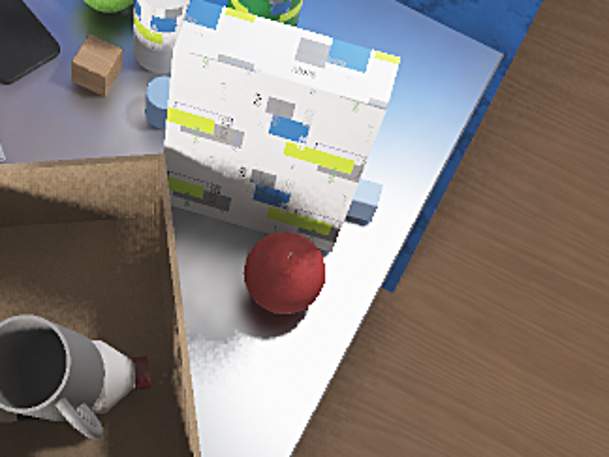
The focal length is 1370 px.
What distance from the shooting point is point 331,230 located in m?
1.326

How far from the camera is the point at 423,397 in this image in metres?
2.260

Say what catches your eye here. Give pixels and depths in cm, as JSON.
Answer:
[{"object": "block", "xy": [96, 64], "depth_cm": 137.9}]

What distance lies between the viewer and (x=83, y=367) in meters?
1.127

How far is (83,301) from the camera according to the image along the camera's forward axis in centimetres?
130.5

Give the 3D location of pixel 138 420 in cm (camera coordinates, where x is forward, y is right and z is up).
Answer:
(126.2, -15.5, -17.8)

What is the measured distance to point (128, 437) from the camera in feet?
4.114

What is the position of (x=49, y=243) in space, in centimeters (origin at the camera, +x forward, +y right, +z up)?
(132.7, -24.8, -1.4)

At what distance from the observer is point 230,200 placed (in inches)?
52.13

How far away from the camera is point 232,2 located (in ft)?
4.596

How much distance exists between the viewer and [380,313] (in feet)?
7.594
